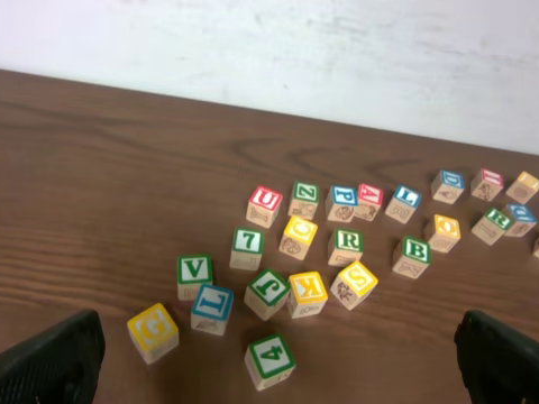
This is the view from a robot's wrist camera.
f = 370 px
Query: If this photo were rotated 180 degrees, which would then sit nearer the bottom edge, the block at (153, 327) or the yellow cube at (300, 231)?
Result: the yellow cube
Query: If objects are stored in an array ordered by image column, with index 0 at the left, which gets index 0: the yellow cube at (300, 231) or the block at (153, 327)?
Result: the block
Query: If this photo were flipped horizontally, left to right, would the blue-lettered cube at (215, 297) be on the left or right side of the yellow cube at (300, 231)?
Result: right
